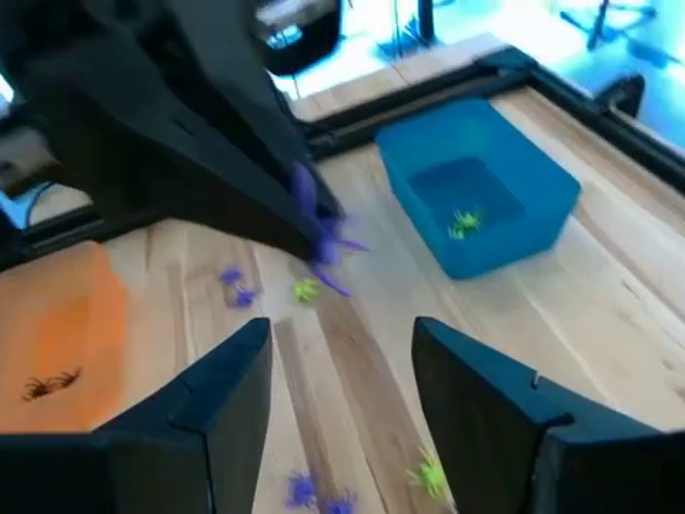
Operator: Does dragging the yellow-green spider at <465, 222> rightward take it away from the middle of the image?
A: yes
B: no
Robot: A: yes
Operator: Using column numbers that increase to the right, is the column of the yellow-green spider at <465, 222> the bigger number compared with the purple spider at <327, 236>?
A: no
B: yes
Robot: B: yes
Operator: Sorting objects by depth in ascending order, with depth measured from the camera, which comes last, the yellow-green spider at <465, 222> or the purple spider at <327, 236>?
A: the yellow-green spider
B: the purple spider
Robot: A: the yellow-green spider
